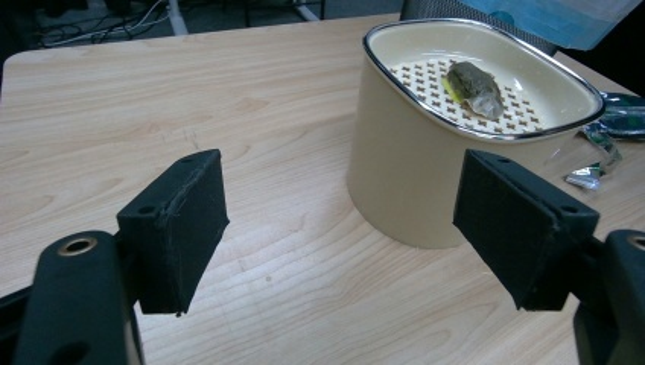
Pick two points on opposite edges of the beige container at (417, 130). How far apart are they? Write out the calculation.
Actual span ≈ 18.5 cm
Edge pixels: (352, 197), (519, 41)
Apparent span = √((519 − 352)² + (197 − 41)²) = 229 px
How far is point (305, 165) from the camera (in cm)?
32.3
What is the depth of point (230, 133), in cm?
34.0
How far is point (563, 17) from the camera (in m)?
0.284
